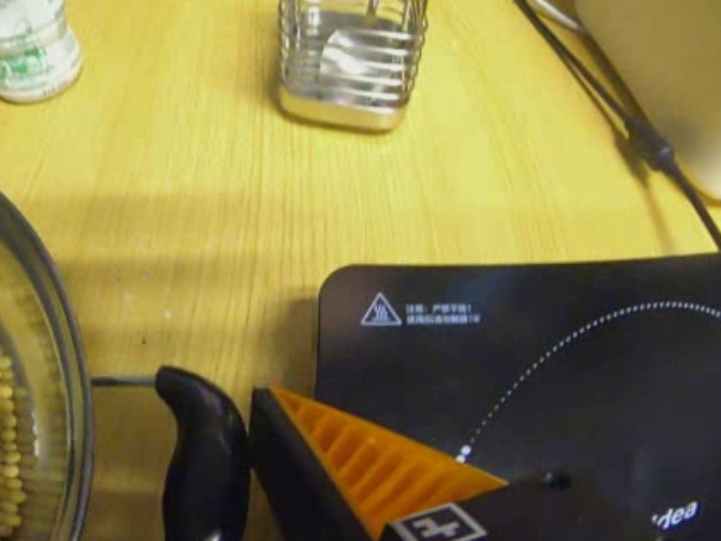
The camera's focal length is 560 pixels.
Query: How far does the camera sit from pixel (206, 96)? Report lengths in metres.
Result: 0.319
Query: does pixel (290, 410) sit closer to the lens than pixel (69, 278) does
(yes/no)
Result: Yes.
Query: I'm wondering how far pixel (211, 278) is from pixel (360, 173). Report lengths in metres.
Result: 0.106
Query: What's the camera's distance to pixel (127, 9)? Report lengths in metres.
Result: 0.361
Query: Please estimate how far pixel (206, 96) lies from pixel (290, 499). Report lengths in metres.
Result: 0.280
